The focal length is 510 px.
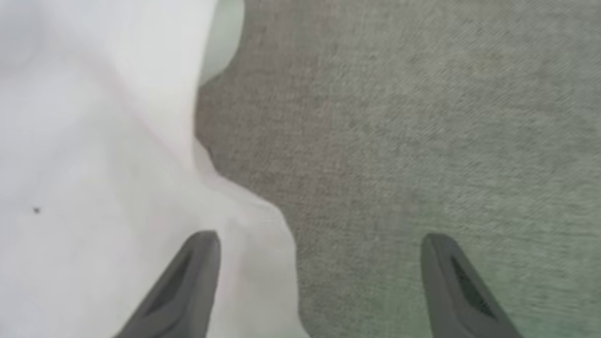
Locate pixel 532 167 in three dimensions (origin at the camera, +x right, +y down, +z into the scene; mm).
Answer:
(59, 0, 130)

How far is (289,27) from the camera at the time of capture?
0.502 feet

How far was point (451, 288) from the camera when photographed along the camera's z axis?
9.6 cm

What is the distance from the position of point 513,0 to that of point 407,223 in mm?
70

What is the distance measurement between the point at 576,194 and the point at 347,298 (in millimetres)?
63

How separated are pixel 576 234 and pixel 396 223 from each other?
4.4cm

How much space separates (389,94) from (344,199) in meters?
0.032

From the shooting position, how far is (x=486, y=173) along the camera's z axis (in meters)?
0.132

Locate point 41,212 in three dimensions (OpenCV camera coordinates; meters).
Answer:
(-0.057, 0.010, 0.113)

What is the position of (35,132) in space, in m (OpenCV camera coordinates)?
(-0.056, -0.008, 0.109)

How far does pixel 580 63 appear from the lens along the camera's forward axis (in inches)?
5.26

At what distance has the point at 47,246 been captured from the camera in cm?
11.5

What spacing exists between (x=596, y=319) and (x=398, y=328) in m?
0.047

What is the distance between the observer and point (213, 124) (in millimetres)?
150

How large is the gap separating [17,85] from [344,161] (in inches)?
3.16

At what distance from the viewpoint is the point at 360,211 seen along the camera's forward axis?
0.446 feet

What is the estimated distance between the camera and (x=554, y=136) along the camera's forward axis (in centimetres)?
13.0

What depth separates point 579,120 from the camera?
13.0 centimetres
